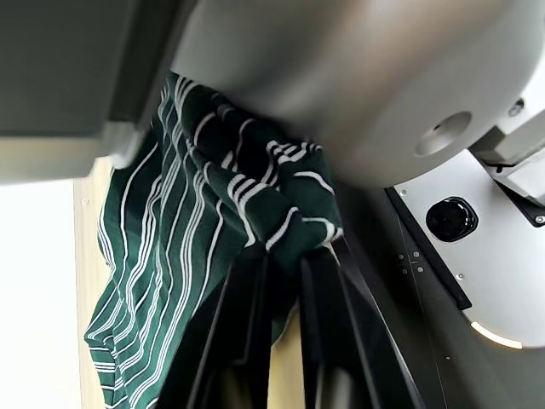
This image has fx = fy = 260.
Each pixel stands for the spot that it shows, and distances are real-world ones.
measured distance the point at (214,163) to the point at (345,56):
5.9cm
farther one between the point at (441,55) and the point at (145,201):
the point at (145,201)
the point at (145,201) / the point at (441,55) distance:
19.0cm
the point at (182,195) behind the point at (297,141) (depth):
5.1cm
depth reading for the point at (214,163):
10.5cm
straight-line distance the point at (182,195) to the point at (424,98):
12.2cm
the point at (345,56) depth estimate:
7.8cm
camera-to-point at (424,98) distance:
9.1cm
